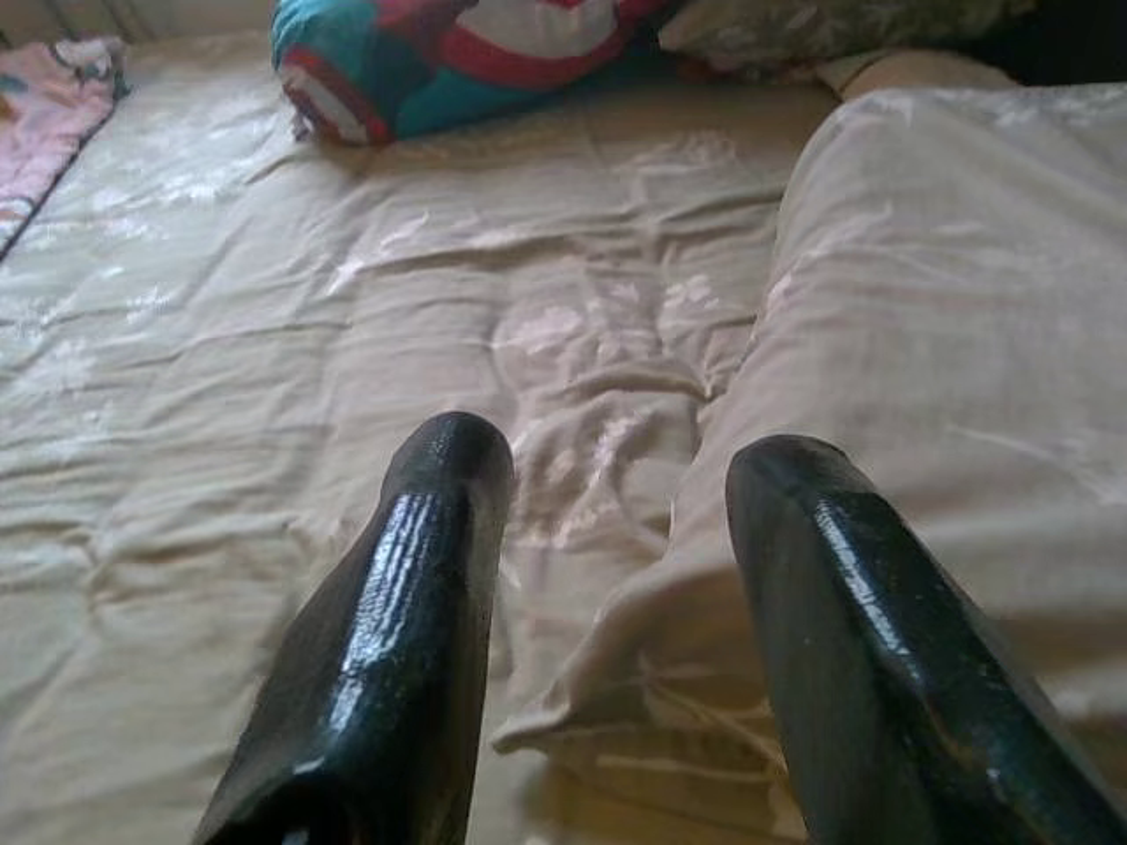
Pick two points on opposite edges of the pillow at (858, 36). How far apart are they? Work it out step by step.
True span ≈ 35.7 cm
Edges: (661, 36), (978, 36)
Span in the image = 978 − 661 = 317 px
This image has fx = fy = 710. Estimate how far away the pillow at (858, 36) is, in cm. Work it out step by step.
Depth = focal length × true span ÷ span in the image = 710 × 35.7 ÷ 317 = 80.0 cm
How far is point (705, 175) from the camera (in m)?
0.701
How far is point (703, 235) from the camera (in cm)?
63.6
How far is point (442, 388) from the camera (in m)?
0.534
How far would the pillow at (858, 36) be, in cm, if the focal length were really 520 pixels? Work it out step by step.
Depth = focal length × true span ÷ span in the image = 520 × 35.7 ÷ 317 = 58.6 cm
